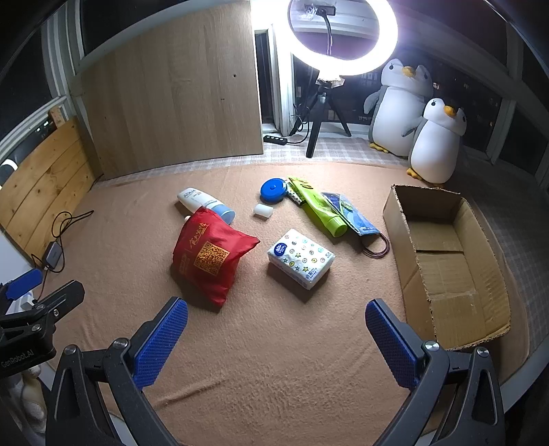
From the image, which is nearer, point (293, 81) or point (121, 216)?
point (121, 216)

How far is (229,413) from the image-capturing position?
0.563 ft

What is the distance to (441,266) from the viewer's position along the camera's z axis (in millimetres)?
257

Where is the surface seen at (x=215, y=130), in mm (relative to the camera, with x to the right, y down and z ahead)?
(-144, -260, 449)

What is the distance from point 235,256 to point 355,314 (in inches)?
6.54

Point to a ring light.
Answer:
[343,37]

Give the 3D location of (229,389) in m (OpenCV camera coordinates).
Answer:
(-0.053, 0.171, 0.191)

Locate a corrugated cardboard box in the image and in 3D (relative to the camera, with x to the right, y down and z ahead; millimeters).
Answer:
[456, 274], at (289, 58, 243)

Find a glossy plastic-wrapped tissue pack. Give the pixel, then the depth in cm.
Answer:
[301, 257], 26.5 cm

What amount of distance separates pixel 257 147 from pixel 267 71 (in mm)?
219

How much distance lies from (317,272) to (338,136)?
1.515 feet

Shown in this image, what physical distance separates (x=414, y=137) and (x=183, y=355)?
0.588m

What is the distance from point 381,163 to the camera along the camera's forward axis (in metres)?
0.440

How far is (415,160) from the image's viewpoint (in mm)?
375

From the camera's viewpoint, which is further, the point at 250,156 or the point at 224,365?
the point at 250,156

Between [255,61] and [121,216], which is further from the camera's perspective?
[121,216]

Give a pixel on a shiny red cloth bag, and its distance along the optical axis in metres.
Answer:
[209, 255], 0.252 metres

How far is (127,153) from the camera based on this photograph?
477 mm

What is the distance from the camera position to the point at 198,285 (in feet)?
0.840

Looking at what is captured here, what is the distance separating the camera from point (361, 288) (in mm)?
260

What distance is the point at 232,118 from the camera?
43.2 cm
